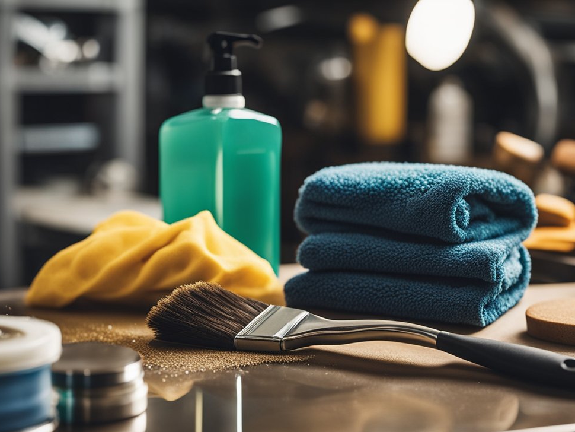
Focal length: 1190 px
- How far does the pump bottle located at x=224, y=157 extend at its longest in cm? No need to be exact.
= 16
- The pump bottle located at x=224, y=157 from the blue microfiber towel located at x=408, y=295, distance in cm? No need to be exact.
= 15
- How wide is the pump bottle located at x=224, y=157, for grasping purposes in cm? No need to be exact.
= 8
- gripper aperture needed for the tin container located at x=99, y=383 in cm? No need to be exact.
= 4
